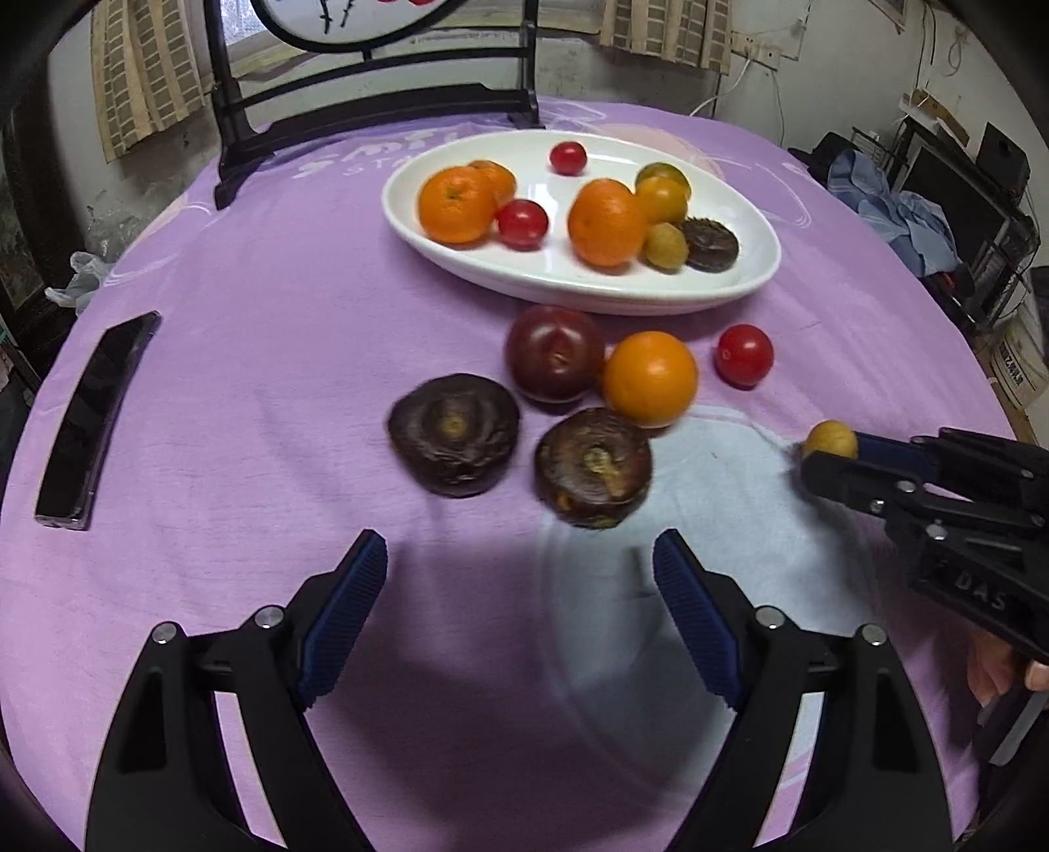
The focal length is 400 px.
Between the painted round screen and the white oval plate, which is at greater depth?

I'd go with the painted round screen.

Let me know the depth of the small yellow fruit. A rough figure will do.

Roughly 128 mm.

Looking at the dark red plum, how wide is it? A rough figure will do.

It measures about 36 mm.

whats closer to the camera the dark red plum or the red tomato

The dark red plum is nearer the lens.

